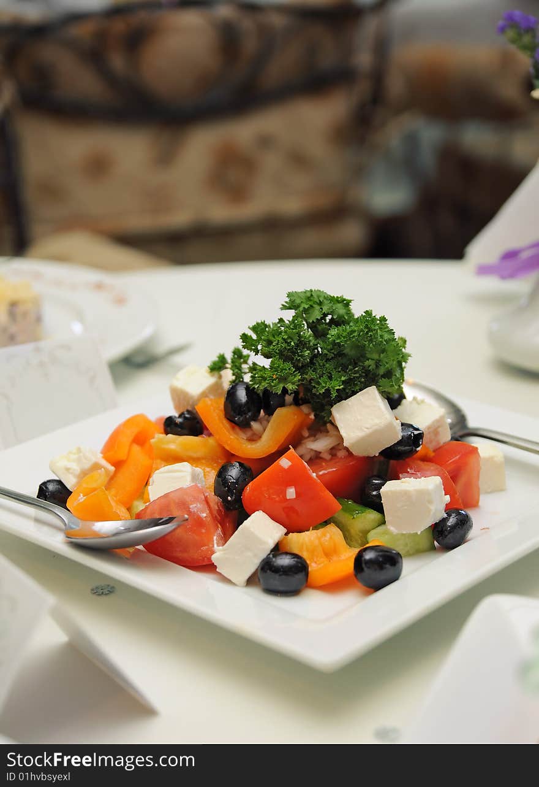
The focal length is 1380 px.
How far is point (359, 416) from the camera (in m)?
0.558
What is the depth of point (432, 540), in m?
0.547
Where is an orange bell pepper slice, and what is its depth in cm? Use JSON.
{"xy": [268, 441], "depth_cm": 57.3}
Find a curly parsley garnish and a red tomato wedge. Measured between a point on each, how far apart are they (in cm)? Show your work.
Curly parsley garnish: at (321, 353), depth ≈ 58.2 cm
Red tomato wedge: at (192, 530), depth ≈ 53.5 cm
Difference in the image plane ≈ 8.7 cm
Depth difference = 58.2 − 53.5 = 4.7 cm
Straight-line distance = √(difference in the image plane² + depth difference²) = √(8.7² + 4.7²) = 9.9 cm
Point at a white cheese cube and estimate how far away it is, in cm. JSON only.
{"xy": [247, 548], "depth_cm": 52.2}
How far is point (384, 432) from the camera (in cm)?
55.5
